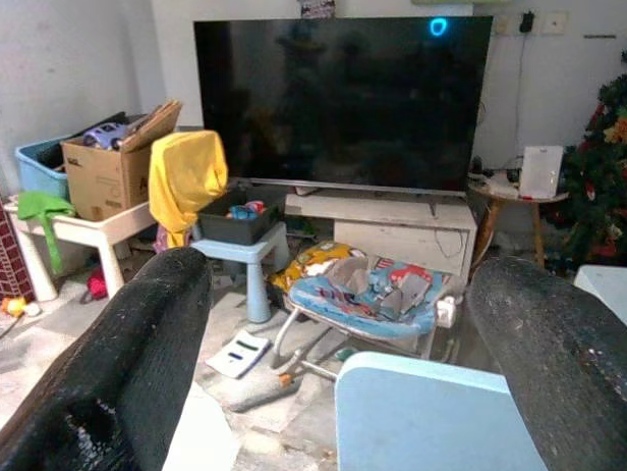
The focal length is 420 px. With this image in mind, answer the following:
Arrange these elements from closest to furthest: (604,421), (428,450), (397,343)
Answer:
(604,421)
(428,450)
(397,343)

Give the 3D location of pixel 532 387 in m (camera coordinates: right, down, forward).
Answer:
(0.041, 0.029, 0.078)

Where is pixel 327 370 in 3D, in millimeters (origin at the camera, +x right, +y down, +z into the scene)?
(40, 404, 1239)

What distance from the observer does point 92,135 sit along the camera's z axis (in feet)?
4.64

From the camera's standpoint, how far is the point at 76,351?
6.2cm

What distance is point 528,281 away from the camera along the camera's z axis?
0.08 metres

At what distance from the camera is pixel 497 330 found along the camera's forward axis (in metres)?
0.09

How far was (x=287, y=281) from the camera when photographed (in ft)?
5.01

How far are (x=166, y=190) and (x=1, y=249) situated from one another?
0.69 meters

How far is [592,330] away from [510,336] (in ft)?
0.06

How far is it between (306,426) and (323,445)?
6.9 centimetres

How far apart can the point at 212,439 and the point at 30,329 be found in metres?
0.87

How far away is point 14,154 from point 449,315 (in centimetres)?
160.6

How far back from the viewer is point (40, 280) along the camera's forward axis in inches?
62.60

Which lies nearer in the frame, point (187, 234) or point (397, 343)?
point (397, 343)

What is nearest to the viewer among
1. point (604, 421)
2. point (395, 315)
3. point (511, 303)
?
point (604, 421)

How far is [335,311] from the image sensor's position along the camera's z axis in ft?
3.23

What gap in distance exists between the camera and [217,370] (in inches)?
50.23

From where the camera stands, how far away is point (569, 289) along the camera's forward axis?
0.243 ft

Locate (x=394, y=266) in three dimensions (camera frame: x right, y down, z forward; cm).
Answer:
(28.1, 10.9, 144.4)

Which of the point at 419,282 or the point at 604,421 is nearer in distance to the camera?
the point at 604,421

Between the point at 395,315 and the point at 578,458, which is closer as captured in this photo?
the point at 578,458

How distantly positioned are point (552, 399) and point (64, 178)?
1678 millimetres
